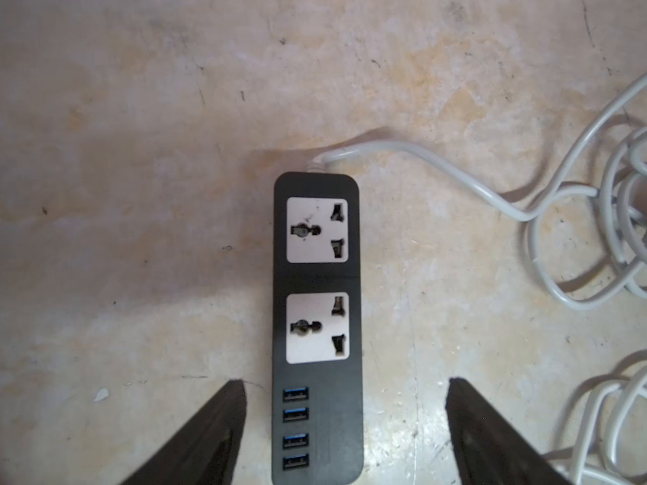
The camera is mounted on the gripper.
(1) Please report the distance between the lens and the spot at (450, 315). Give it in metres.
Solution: about 0.192m
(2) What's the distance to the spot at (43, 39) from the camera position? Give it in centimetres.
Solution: about 17.8cm
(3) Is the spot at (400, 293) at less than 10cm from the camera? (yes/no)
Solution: no
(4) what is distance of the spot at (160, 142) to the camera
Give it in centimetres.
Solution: about 18.0cm
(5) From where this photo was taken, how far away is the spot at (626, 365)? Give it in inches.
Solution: about 8.1in
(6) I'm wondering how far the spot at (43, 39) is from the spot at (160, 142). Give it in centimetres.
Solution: about 8.6cm
